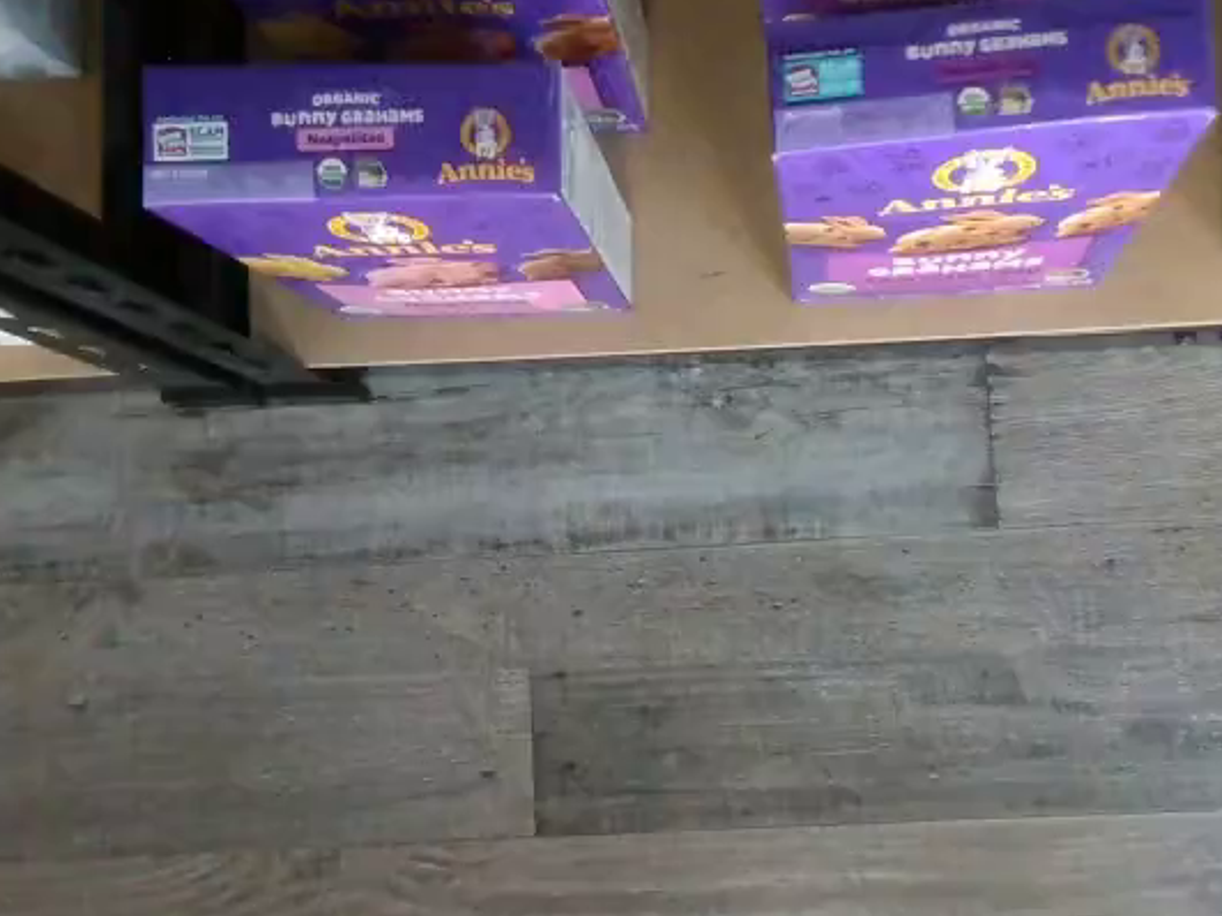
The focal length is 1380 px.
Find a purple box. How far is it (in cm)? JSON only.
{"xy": [394, 189], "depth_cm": 45.0}
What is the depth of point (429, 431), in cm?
72.3
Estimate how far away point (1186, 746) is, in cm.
67.5
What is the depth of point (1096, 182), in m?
0.49
